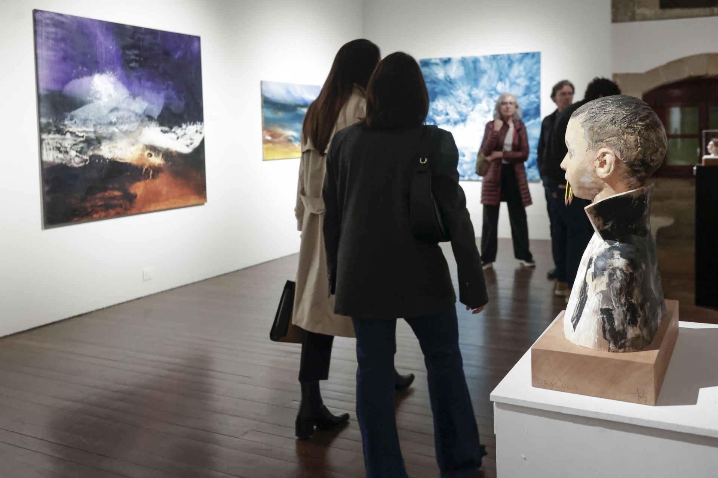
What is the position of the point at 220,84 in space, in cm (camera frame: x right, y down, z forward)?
(-138, -155, 687)

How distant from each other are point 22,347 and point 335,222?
10.4 ft

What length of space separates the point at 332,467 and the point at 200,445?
1.97 ft

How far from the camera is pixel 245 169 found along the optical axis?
23.9ft

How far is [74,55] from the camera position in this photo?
522cm

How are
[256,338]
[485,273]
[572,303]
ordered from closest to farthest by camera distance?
[572,303]
[256,338]
[485,273]

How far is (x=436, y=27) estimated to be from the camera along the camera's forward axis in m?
9.23

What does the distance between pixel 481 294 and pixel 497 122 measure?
4819 millimetres

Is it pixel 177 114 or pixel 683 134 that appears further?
pixel 683 134

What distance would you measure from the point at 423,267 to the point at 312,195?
31.5 inches

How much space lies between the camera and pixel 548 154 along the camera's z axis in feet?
16.0

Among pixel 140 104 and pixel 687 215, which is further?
pixel 687 215

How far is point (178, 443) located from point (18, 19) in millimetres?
3456

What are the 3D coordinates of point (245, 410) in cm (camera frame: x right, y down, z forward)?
(-53, 81, 322)

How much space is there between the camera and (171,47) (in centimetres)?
619

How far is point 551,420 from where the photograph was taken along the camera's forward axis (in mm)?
1253

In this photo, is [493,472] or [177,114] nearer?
[493,472]

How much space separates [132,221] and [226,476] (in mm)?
3735

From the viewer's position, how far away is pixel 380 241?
198 cm

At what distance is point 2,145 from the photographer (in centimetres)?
472

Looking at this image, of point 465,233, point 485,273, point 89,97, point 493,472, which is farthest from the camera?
point 485,273

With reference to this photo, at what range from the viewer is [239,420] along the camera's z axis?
10.2 ft

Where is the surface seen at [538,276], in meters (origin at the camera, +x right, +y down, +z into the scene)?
(1.65, 0.34, 6.31)
